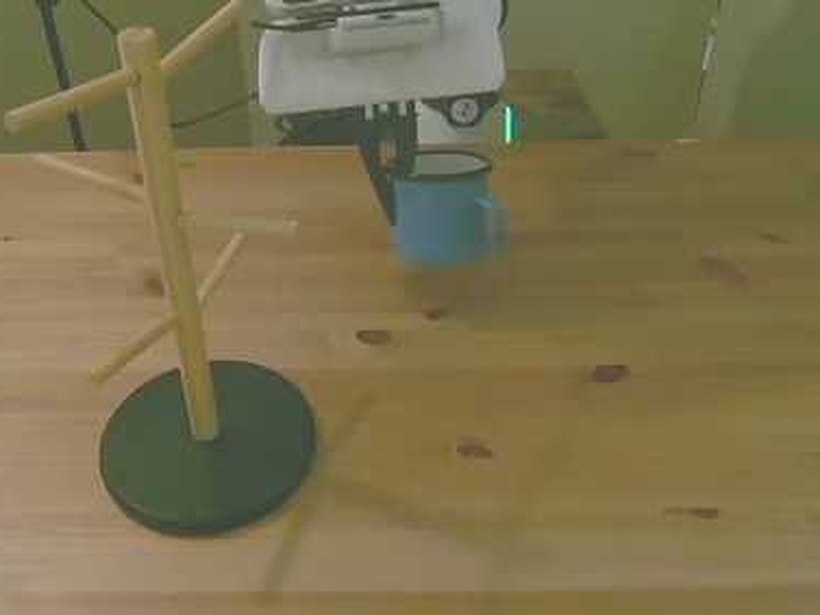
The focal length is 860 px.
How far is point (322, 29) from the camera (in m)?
0.67
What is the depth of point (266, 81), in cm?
67.5
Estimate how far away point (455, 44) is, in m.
0.68
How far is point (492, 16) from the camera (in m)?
0.68
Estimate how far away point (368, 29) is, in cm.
67.7
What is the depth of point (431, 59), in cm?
68.4
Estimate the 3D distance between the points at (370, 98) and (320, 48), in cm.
5.6
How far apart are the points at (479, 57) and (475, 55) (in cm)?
0.4
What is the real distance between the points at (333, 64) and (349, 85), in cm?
2.1
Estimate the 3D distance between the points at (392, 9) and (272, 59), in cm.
10.1
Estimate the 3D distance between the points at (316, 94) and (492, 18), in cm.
15.3
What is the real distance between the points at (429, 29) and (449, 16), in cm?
1.8
